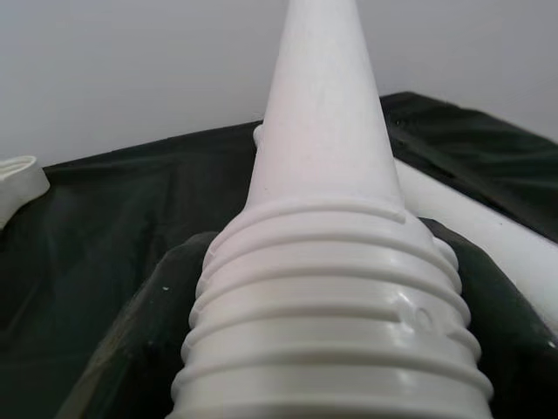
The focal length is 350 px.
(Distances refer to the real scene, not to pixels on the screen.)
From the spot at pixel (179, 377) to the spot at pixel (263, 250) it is 3 cm.
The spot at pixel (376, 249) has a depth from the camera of 6 cm.
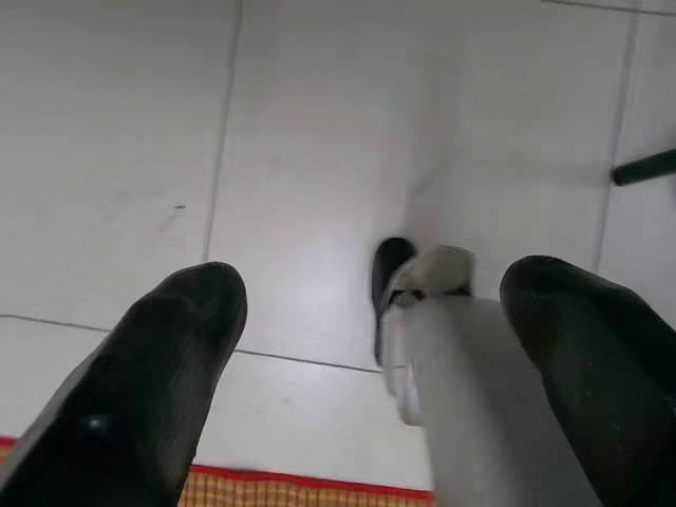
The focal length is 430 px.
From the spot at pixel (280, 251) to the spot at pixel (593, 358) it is 56 cm.
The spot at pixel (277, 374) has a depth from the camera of 65 cm.
